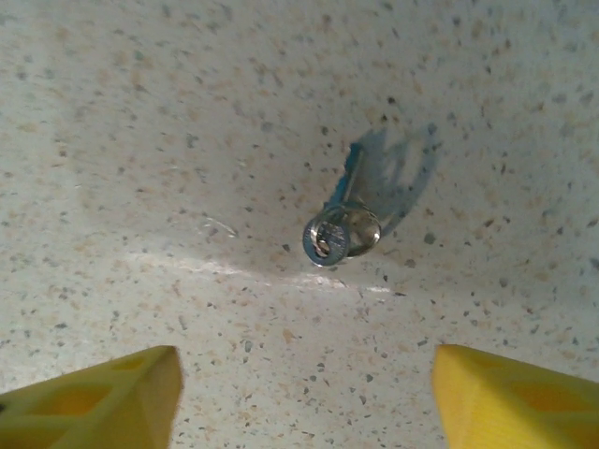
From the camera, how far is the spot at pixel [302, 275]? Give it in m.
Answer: 0.126 m
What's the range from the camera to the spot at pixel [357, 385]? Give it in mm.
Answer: 136 mm
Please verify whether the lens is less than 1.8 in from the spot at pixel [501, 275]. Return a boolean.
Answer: False
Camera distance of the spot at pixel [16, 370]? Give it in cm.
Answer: 16.1 cm
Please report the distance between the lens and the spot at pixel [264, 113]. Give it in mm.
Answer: 112 mm
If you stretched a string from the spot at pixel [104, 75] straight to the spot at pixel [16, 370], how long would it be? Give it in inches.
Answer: 5.4 in
